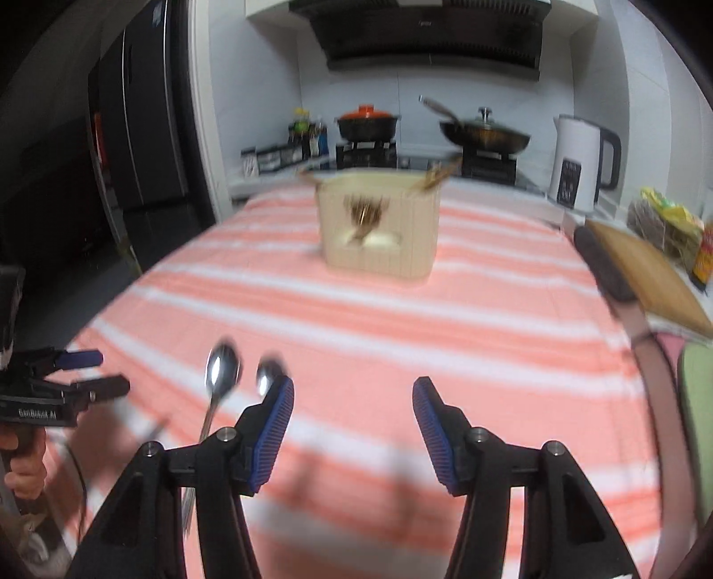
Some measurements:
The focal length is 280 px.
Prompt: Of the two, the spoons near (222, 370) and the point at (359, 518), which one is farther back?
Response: The spoons near (222, 370).

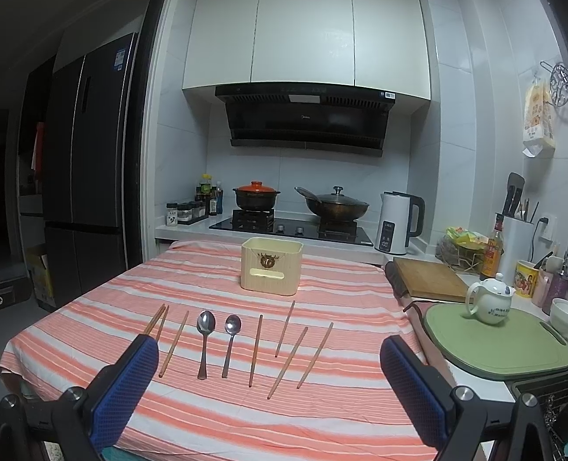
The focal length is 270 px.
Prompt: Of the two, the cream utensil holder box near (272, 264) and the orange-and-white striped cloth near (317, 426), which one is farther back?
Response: The cream utensil holder box.

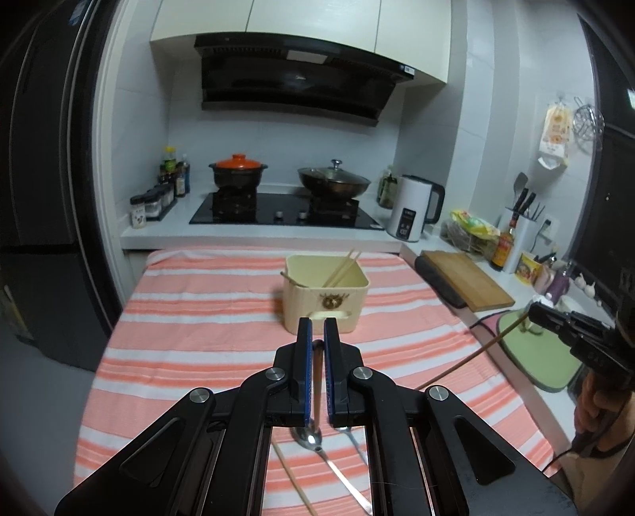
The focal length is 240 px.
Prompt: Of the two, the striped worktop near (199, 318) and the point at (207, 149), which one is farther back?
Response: The point at (207, 149).

